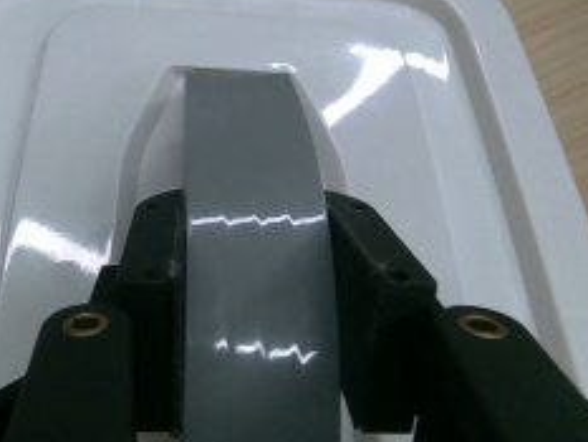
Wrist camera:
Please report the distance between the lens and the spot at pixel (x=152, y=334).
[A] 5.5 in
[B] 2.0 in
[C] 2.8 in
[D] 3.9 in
C
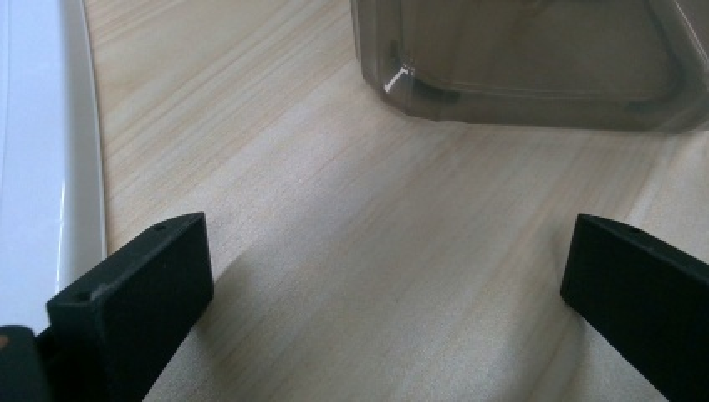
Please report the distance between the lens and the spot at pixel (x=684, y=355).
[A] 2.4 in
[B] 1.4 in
A
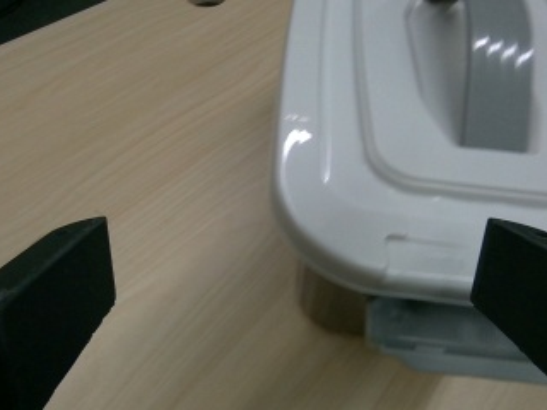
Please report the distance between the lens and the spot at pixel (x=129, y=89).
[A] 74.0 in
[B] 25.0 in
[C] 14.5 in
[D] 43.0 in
C
